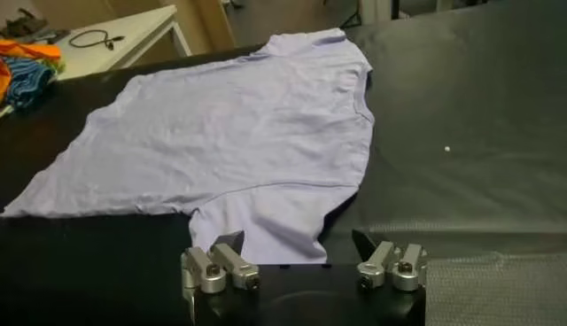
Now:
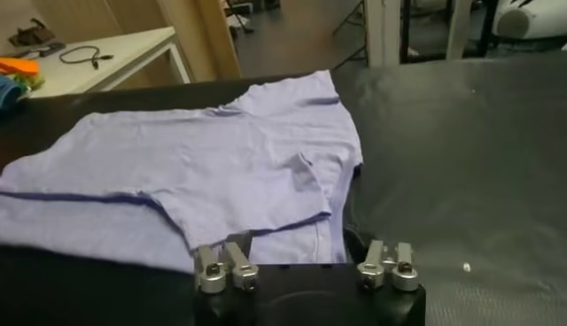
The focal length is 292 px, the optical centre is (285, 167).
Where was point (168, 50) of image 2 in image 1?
[172, 28]
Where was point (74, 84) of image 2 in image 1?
[95, 65]
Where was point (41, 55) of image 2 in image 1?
[49, 42]
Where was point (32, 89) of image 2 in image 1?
[58, 73]
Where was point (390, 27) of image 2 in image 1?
out of view
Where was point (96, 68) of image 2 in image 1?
[111, 49]
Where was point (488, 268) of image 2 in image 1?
[465, 150]
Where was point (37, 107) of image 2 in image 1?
[69, 87]
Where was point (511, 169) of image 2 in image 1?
[484, 88]
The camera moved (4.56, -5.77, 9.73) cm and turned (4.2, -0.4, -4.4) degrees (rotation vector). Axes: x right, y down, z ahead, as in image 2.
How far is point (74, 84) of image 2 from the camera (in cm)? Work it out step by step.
Same point in image 1: (95, 65)
Lens distortion: small
With the camera's turn undone = (95, 65) rotated by (-4.2, 0.4, 4.4) degrees = (110, 75)
Shift in x = 110 − 74 = 36 px
Pixels from centre = 110 − 285 = -175 px
Depth = (focal length × move right − pixels from centre × move ahead) ÷ shift = (292 × 4.56 − (-175) × 9.73) ÷ 36 = (1331.52 − (-1702.75)) ÷ 36 = 3034.27 ÷ 36 = 84.3 cm
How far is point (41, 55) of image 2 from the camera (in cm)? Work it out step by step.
Same point in image 1: (49, 42)
Lens distortion: small
With the camera's turn undone = (49, 42) rotated by (-4.2, 0.4, 4.4) degrees = (68, 50)
Shift in x = 68 − 41 = 27 px
Pixels from centre = 68 − 285 = -217 px
Depth = (focal length × move right − pixels from centre × move ahead) ÷ shift = (292 × 4.56 − (-217) × 9.73) ÷ 27 = (1331.52 − (-2111.41)) ÷ 27 = 3442.93 ÷ 27 = 127.5 cm
